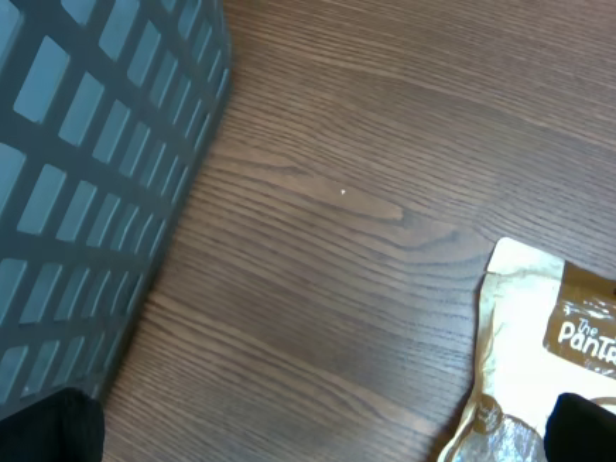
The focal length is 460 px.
Relative to the tan Pantree snack pouch at (591, 336), is a leftward gripper move in the camera view a move toward or away from it?
away from
To hold on to the tan Pantree snack pouch at (591, 336) for as long as possible while panning, which way should the camera go, right or left?
right
If this photo were cut into a left photo and a right photo, which one, left or right, would the grey lattice basket at (45, 101) mostly fit into?
left
